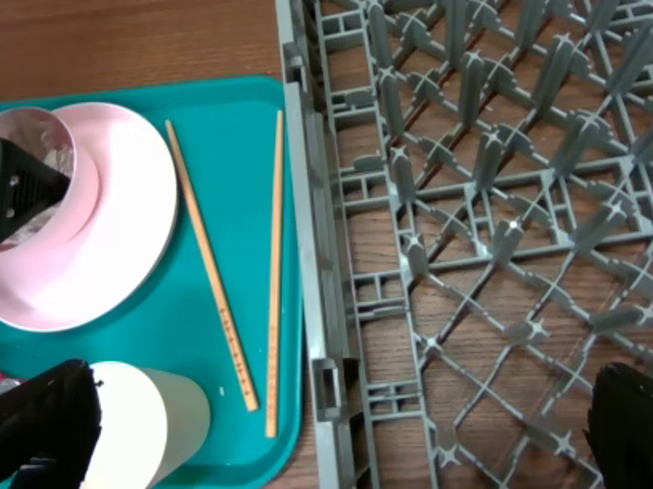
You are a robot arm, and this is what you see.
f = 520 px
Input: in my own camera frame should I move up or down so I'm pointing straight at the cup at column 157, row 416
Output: Down, in its own frame.
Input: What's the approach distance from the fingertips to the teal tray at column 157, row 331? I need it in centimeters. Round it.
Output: Approximately 23 cm.
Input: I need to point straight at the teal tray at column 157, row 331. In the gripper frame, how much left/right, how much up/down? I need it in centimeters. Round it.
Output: The gripper should go 14 cm left and 18 cm down.
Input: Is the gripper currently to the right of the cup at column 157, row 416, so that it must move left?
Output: yes
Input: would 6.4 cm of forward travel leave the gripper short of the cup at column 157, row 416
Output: yes
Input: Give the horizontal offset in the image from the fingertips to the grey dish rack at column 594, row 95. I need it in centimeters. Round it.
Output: Should be 18 cm right.
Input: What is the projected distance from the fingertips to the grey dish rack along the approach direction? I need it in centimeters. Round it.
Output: 30 cm along the approach axis.
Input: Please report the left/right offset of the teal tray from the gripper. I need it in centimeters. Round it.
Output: Around 14 cm left.
